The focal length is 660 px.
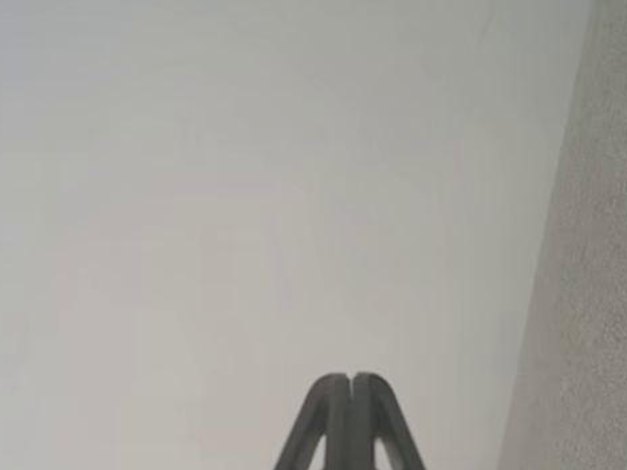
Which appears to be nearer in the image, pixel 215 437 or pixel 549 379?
pixel 549 379

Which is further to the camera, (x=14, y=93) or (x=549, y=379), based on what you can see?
(x=14, y=93)

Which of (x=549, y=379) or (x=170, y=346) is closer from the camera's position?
(x=549, y=379)

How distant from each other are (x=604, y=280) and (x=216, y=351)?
42.4cm

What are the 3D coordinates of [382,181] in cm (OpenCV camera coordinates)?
(6.2, -4.7, 59.4)

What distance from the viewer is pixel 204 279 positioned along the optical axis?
62.3 cm

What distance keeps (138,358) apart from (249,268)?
13.5 centimetres

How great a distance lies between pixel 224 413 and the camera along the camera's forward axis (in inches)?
25.53

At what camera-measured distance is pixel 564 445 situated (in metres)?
0.333

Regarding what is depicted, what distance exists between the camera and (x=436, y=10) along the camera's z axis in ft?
1.803

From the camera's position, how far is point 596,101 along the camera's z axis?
32.3 centimetres

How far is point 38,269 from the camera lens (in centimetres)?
59.4

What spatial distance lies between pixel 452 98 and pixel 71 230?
34.6 cm

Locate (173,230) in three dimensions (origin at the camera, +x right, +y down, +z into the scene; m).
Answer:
(-0.124, -0.003, 0.612)

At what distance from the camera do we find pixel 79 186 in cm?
59.9

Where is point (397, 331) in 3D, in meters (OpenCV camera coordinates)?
(0.083, 0.093, 0.637)

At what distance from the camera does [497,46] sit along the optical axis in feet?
1.820

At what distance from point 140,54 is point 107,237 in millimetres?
159

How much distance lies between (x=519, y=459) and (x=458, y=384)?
0.760 feet

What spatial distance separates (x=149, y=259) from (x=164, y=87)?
151mm

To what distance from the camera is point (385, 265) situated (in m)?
0.618
